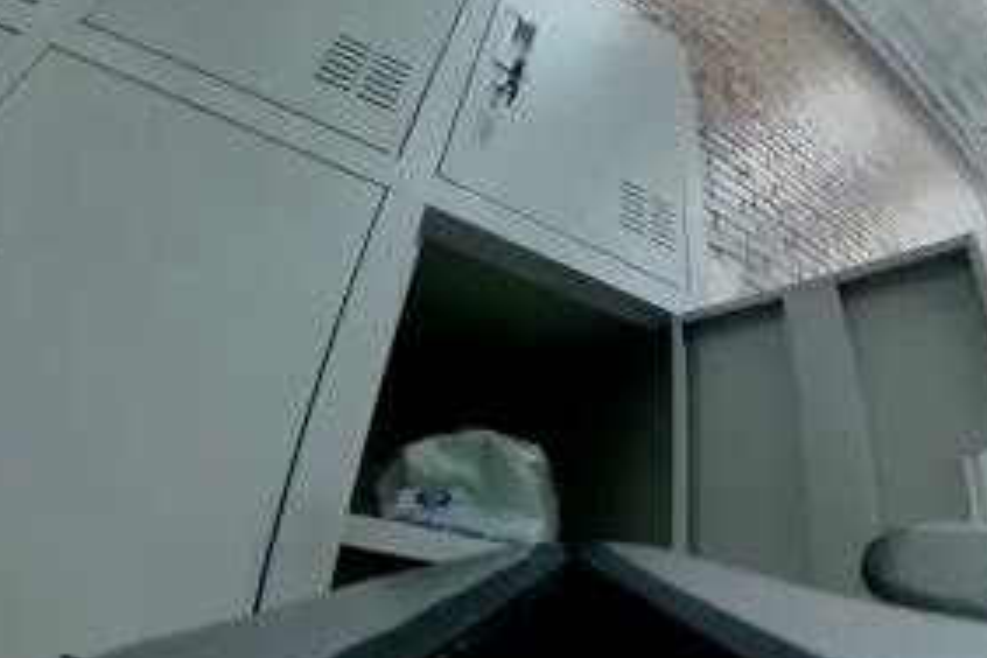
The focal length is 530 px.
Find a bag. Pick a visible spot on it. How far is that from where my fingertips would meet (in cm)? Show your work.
Where the fingertips would meet: at (579, 513), depth ≈ 11.0 cm
Bag: at (467, 481), depth ≈ 40.1 cm
Forward = object depth - fingertip depth = 40.1 - 11.0 = 29.1 cm
Right of the fingertips ≈ -6.8 cm
Down from the fingertips ≈ 11.4 cm
Distance = √(forward² + right² + down²) = √(29.1² + (-6.8)² + 11.4²) = 32.0 cm
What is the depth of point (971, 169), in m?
4.14
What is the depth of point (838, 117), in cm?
227.3
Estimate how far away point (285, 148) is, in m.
0.33
